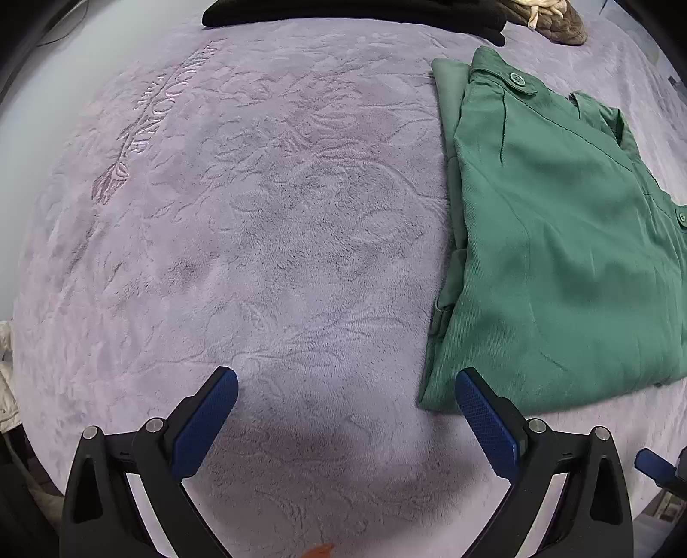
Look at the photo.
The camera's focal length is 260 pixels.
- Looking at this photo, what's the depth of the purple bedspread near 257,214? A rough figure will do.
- 30 cm.
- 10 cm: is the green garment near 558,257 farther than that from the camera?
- Yep.
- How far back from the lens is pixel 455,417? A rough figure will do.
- 25 cm.
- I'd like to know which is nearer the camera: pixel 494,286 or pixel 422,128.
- Pixel 494,286.
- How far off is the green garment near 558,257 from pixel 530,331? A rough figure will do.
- 10 cm.
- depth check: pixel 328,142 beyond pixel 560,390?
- Yep.
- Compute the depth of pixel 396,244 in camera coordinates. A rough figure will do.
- 29 cm.
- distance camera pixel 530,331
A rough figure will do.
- 24 cm.
